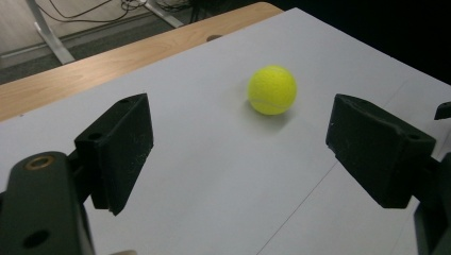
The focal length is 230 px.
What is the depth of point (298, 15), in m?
0.547
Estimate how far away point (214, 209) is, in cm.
23.6
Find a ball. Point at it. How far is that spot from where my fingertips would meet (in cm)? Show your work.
Where the fingertips would meet: at (235, 117), depth ≈ 10.8 cm
Ball: at (271, 89), depth ≈ 28.5 cm
Ahead = object depth - fingertip depth = 28.5 - 10.8 = 17.7 cm
Right of the fingertips ≈ 5.2 cm
Down from the fingertips ≈ -4.2 cm
Straight-line distance = √(ahead² + right² + down²) = √(17.7² + 5.2² + (-4.2)²) = 18.9 cm
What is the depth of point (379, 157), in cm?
7.7
